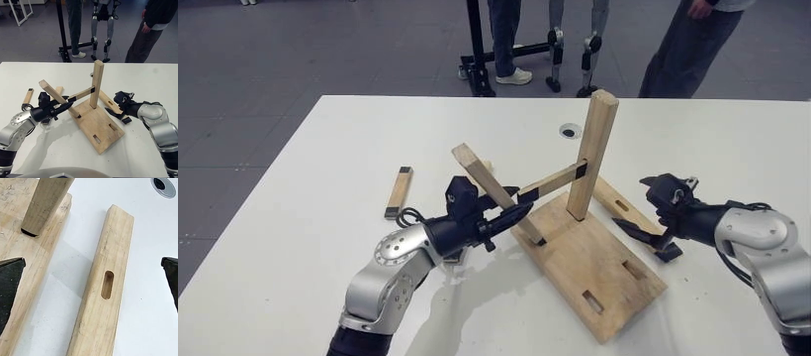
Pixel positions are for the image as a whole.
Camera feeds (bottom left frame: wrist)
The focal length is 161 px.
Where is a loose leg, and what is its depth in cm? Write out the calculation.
Pixel: (104, 291)
Endpoints: (85, 287), (121, 296)
Apparent span = √((121 - 85)² + (296 - 287)²) = 37 px
Real span ≈ 3.7 cm
Depth = focal length × real span / apparent span = 161 × 3.7 / 37 = 16.1 cm
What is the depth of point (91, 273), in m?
0.174
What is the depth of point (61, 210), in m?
0.175
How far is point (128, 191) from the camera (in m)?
0.269
